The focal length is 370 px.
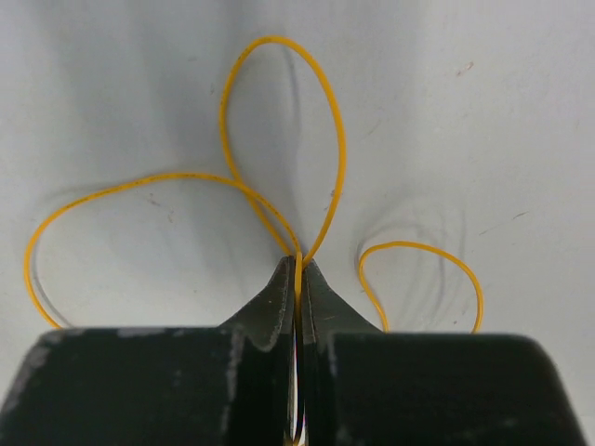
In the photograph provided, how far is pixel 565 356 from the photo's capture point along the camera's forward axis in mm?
175

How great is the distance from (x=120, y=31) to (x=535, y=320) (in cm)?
20.2

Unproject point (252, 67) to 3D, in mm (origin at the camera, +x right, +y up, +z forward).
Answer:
(-16, 52, 119)

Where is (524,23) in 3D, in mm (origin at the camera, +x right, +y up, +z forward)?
(71, 64, 114)

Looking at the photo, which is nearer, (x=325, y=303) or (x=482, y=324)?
(x=325, y=303)

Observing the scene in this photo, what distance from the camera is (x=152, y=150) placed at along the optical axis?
13.1 cm

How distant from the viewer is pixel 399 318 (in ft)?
0.540

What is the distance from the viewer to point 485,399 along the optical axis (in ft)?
0.100

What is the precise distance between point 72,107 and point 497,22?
144mm

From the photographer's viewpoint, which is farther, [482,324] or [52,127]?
[482,324]

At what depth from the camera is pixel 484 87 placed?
0.122 metres

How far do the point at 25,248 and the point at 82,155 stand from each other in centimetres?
5.1

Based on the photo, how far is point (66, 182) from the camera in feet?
0.447

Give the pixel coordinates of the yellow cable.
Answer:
(275, 39)

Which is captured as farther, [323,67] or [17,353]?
[17,353]

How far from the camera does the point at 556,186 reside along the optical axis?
0.138 metres

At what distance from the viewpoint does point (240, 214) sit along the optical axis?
14.2 cm
